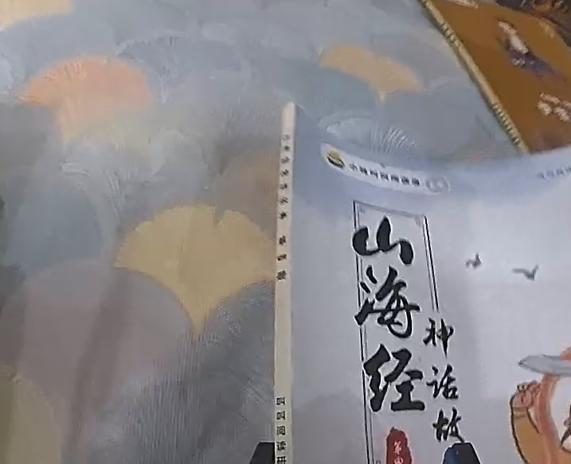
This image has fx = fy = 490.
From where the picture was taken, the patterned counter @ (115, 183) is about 0.169 meters away.
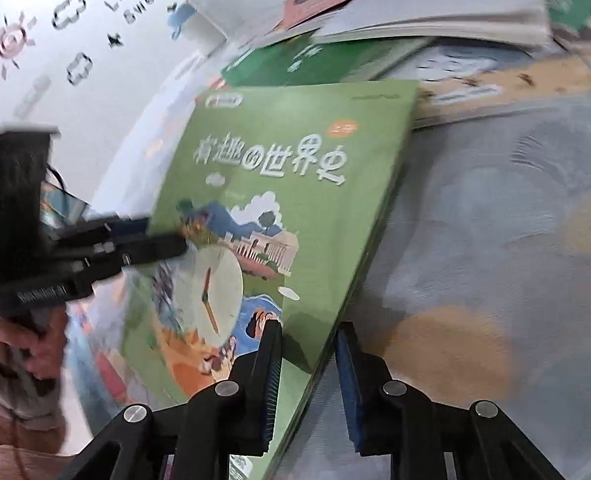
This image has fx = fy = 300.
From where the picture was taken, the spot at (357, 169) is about 0.127 meters away.
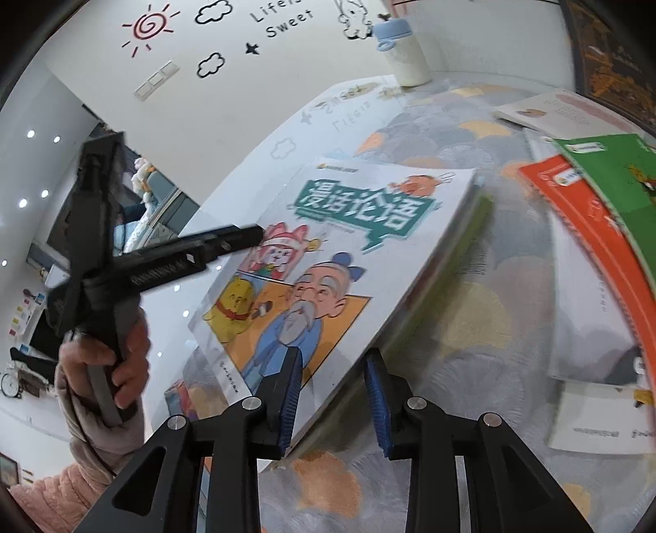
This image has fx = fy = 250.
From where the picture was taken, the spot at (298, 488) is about 0.124 meters away.
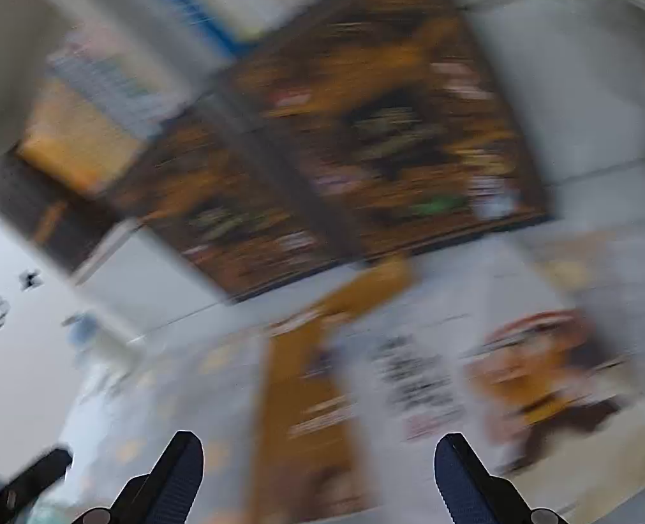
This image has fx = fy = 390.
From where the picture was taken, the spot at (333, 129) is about 0.299 meters away.
